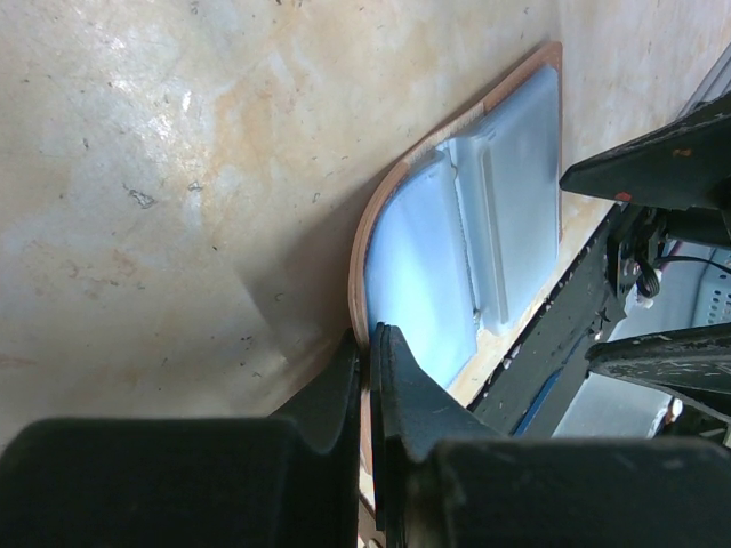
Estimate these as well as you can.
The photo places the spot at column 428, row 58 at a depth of 0.15 m.
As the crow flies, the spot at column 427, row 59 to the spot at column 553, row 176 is 0.09 m.
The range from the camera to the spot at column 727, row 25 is 0.41 m.
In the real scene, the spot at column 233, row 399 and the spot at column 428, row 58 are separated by 0.12 m, point to point.
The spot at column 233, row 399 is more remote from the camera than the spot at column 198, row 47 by 0.03 m.
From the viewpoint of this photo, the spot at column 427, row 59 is 0.15 m away.
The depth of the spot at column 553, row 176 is 0.21 m.
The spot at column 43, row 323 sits 0.09 m from the camera.
